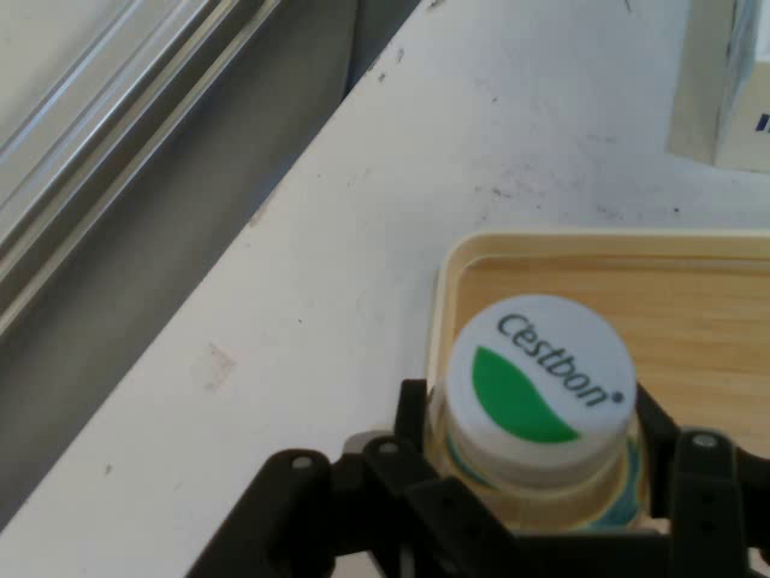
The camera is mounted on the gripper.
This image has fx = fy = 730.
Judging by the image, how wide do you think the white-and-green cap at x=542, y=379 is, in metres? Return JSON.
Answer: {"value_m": 0.036}
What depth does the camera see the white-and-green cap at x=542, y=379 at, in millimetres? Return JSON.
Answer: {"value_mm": 142}
